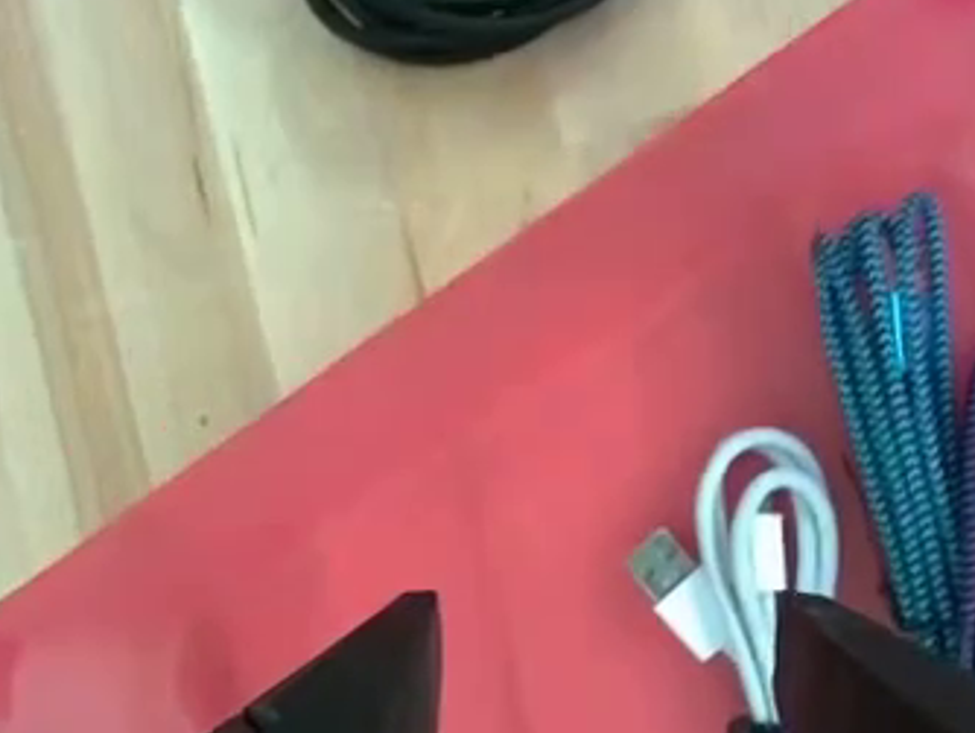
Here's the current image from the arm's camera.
<question>Which side of the fingers is the red bin seen at (480, 515) on, and how far over in mm? No need to be exact. Use a full sentence.</question>
<answer>I need to move sideways to line up with the red bin seen at (480, 515), and the move is 26 millimetres to the left.</answer>
<question>Distance the end effector must still advance to draw level with the red bin seen at (480, 515) in mm? No need to be exact. Use a full sentence.</question>
<answer>Measured along the approach axis, the fingertips are short of the red bin seen at (480, 515) by 120 millimetres.</answer>
